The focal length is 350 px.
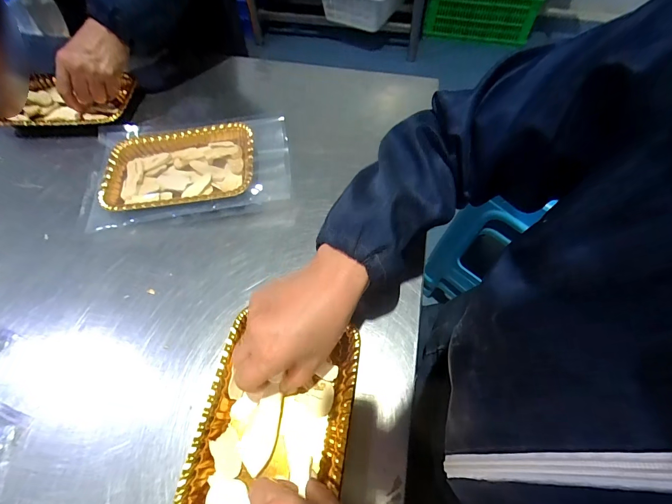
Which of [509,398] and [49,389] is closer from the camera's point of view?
[509,398]

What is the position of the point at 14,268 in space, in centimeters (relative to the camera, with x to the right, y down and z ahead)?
(-38.0, 1.9, 40.8)

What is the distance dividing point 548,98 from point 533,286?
128 millimetres

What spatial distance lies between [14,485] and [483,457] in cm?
37.3

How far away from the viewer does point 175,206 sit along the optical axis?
42.2cm

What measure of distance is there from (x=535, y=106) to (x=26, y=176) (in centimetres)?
63.3

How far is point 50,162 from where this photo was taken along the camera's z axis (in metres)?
0.512

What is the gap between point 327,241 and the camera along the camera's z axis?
296 mm

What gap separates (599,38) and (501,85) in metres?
0.078

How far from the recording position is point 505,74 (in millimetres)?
293

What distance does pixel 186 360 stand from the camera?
1.125 feet

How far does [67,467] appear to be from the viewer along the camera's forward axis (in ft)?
0.979

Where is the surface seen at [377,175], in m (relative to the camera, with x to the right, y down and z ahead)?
(0.037, -0.069, 0.315)

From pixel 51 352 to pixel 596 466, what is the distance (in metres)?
0.450

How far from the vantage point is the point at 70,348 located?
35.4 centimetres

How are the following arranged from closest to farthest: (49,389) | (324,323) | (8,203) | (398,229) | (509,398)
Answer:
(509,398)
(324,323)
(398,229)
(49,389)
(8,203)

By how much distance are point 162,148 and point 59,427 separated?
1.178 ft

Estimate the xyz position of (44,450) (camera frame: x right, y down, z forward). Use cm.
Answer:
(-25.7, 17.5, 30.5)

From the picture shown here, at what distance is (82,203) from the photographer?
17.64 inches

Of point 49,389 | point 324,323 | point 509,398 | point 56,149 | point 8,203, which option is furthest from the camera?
point 56,149

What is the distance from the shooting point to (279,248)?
0.410m

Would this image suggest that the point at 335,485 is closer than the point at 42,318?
Yes

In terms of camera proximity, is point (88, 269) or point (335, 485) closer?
point (335, 485)
